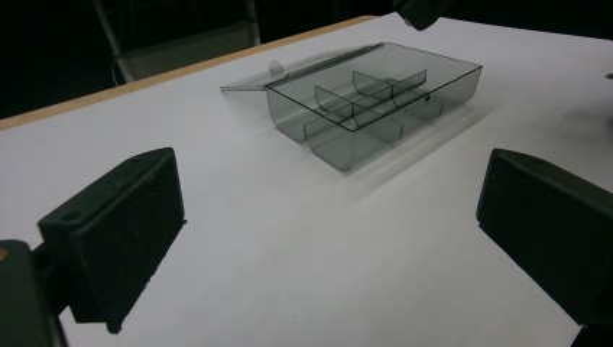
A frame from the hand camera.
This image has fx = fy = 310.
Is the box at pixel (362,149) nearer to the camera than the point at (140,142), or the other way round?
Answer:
It's the box at pixel (362,149).
